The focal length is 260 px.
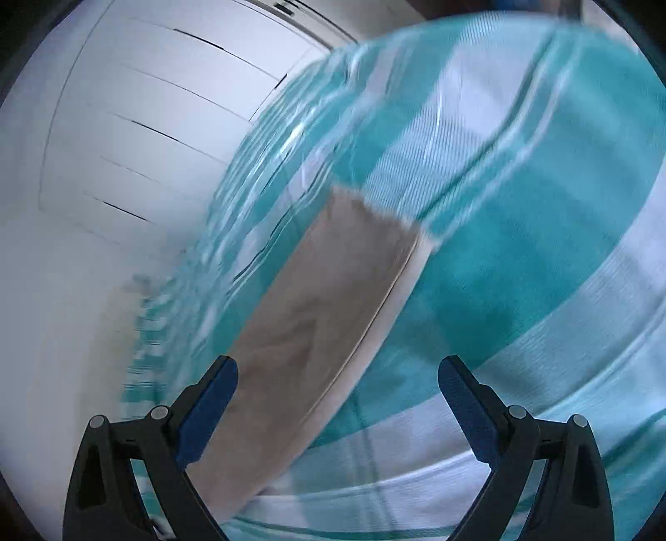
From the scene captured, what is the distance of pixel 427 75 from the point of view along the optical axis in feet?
0.502

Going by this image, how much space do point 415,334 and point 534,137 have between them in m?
0.135

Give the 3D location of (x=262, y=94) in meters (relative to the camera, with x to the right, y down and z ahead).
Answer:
(-0.536, -1.383, 1.407)

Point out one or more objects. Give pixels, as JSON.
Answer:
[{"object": "beige pant leg", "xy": [316, 316]}]

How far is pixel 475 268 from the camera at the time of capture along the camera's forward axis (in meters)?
0.119

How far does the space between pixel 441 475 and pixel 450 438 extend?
2.2 cm

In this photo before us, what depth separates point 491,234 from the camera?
0.115 m

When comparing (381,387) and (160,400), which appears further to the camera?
(160,400)

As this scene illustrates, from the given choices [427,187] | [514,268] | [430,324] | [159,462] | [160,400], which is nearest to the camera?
[159,462]

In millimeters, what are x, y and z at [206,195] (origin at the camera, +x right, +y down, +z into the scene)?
(-1079, -752, 1821)

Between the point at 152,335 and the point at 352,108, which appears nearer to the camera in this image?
the point at 352,108

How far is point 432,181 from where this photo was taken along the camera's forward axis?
150 mm

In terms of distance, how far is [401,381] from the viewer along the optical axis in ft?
0.449

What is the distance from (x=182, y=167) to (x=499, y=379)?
2.205 meters

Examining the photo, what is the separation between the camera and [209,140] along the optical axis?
1528 mm

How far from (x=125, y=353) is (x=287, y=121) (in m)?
1.562

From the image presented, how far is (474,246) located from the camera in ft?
0.398

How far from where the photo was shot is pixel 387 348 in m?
0.151
